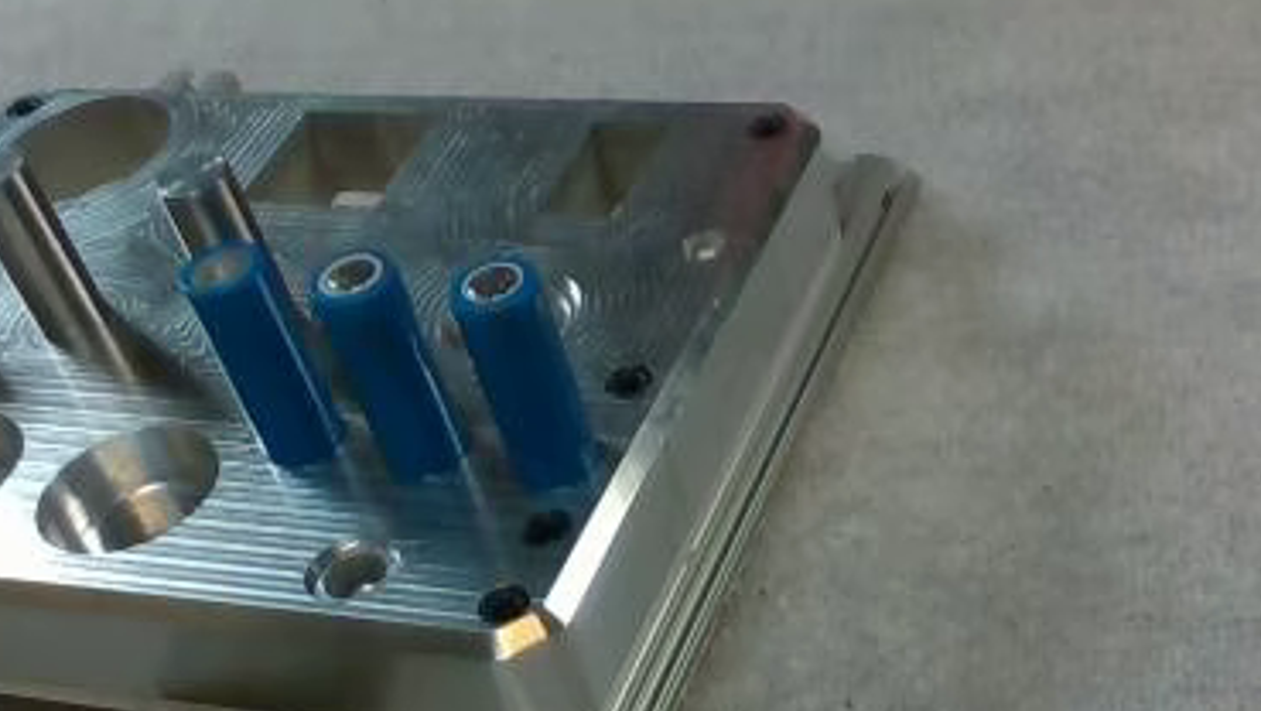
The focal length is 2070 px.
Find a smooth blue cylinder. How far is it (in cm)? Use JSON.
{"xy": [500, 299], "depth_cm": 39.6}
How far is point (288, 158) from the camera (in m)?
0.542
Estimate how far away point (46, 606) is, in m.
0.440
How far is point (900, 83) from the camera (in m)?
0.616
